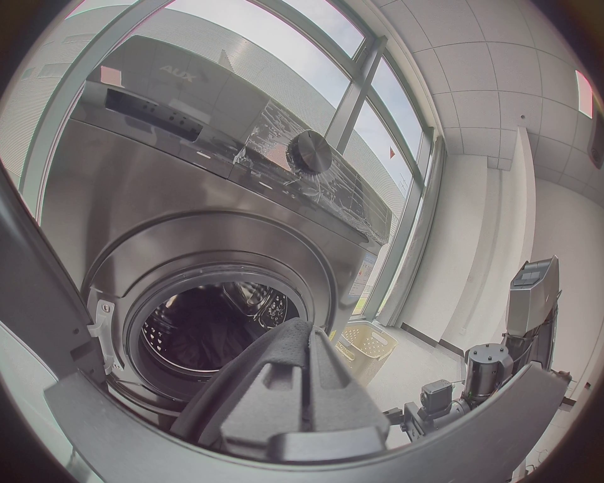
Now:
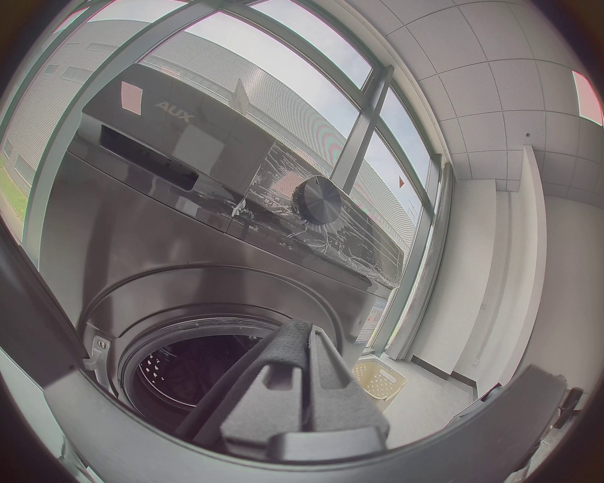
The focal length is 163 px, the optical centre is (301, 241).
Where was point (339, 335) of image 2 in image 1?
[333, 288]
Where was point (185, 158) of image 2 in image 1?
[190, 112]
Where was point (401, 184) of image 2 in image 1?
[392, 155]
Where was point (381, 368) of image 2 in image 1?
[373, 331]
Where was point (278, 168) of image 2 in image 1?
[274, 122]
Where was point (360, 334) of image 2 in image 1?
[353, 287]
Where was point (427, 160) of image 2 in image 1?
[418, 133]
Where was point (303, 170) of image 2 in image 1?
[296, 125]
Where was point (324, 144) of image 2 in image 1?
[312, 113]
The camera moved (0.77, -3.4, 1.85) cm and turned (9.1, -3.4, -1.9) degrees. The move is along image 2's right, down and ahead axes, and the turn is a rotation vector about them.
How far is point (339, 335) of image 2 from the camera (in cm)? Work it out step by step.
Same point in image 1: (333, 288)
Lens distortion: too large to triangulate
Depth by eye ≈ 27.4 cm
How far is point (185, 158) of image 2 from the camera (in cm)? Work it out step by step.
Same point in image 1: (190, 112)
Lens distortion: too large to triangulate
Depth by eye ≈ 11.7 cm
